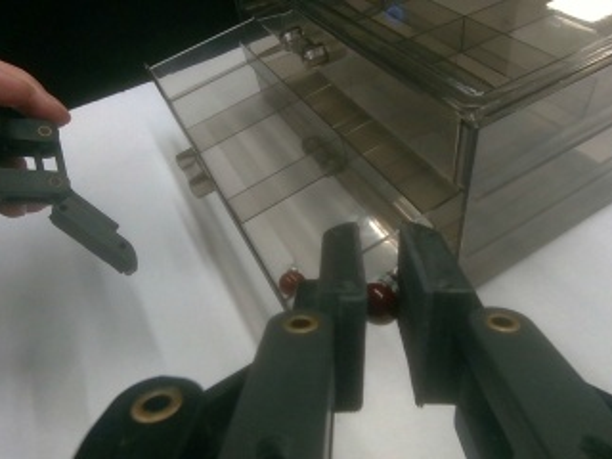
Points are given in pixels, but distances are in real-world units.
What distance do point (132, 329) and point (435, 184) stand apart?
0.17 meters

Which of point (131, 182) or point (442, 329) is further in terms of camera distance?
point (131, 182)

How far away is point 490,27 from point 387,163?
0.10 m

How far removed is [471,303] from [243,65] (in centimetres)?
29.3

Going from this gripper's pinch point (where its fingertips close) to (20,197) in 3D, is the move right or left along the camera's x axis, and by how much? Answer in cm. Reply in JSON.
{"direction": "left", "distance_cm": 13.3}

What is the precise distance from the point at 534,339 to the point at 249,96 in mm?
312

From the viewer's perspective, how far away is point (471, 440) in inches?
2.67

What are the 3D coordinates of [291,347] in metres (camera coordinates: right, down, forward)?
(-0.002, 0.018, 0.065)

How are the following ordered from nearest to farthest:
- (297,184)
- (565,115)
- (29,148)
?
(565,115), (29,148), (297,184)

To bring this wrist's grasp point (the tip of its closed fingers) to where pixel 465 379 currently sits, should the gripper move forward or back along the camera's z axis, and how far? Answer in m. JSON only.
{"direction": "back", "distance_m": 0.039}

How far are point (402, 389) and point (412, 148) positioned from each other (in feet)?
0.33

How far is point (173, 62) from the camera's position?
0.950 feet

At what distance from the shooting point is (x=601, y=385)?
0.16m

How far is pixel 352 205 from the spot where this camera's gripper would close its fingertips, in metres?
0.14

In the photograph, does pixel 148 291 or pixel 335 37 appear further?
pixel 148 291

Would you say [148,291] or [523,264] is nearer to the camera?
[523,264]

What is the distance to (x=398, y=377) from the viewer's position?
0.18 m

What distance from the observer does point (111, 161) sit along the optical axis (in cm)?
31.8

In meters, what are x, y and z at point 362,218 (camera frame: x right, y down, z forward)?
(0.033, -0.006, 0.238)

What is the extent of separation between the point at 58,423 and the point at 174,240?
106 millimetres

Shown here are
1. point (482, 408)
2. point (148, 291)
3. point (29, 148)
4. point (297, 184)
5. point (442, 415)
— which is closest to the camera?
point (482, 408)

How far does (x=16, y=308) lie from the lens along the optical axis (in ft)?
0.80

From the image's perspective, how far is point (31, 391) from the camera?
208 millimetres

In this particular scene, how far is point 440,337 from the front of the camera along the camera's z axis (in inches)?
2.89

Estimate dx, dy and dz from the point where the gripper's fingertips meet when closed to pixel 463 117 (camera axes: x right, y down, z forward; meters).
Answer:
(0.029, -0.040, 0.009)

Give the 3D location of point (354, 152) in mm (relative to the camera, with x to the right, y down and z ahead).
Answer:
(25, -38, 205)

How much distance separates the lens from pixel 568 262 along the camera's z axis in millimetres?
194
